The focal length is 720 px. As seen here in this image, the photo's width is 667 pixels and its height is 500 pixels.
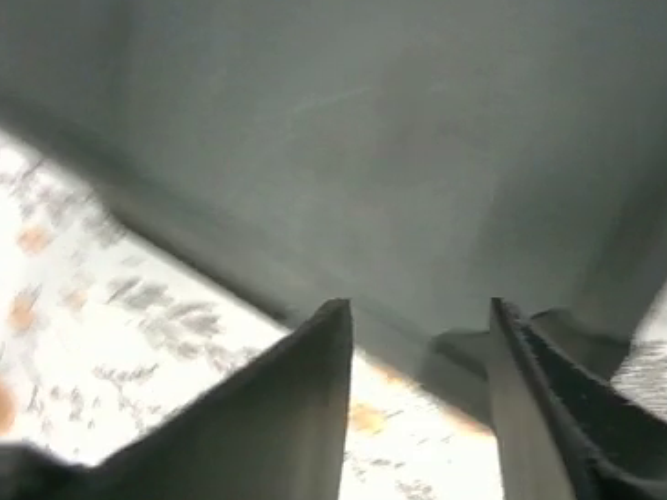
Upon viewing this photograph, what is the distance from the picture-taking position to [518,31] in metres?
0.17

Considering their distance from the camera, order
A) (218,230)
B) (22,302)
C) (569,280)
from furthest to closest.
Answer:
(22,302)
(218,230)
(569,280)

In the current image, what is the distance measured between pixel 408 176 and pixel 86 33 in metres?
0.11

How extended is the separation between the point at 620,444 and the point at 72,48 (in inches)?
8.04

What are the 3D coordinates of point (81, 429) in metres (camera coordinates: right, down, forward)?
(-0.137, 0.099, 0.415)

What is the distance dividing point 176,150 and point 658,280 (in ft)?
0.47

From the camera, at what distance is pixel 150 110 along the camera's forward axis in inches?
8.65

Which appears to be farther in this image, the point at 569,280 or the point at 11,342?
the point at 11,342

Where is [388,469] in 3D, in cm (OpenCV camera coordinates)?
(2.7, 10.4, 34.0)

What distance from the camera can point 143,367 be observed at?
0.39m

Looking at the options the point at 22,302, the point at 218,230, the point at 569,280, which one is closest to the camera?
the point at 569,280

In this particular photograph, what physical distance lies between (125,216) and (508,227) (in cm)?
12.3

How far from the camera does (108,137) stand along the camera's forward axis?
0.23 metres

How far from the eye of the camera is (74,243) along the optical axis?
15.05 inches

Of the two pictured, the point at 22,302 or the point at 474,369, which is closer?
the point at 474,369

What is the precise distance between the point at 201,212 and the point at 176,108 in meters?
0.03

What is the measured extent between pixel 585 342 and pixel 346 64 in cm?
9.7

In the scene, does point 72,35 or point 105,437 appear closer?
point 72,35

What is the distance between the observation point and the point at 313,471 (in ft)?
0.33

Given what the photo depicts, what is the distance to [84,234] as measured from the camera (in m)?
0.38

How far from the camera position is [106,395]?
40.1 cm

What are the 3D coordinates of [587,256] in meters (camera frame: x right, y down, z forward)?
(0.065, 0.002, 0.177)

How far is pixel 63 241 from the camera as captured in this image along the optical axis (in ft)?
1.26
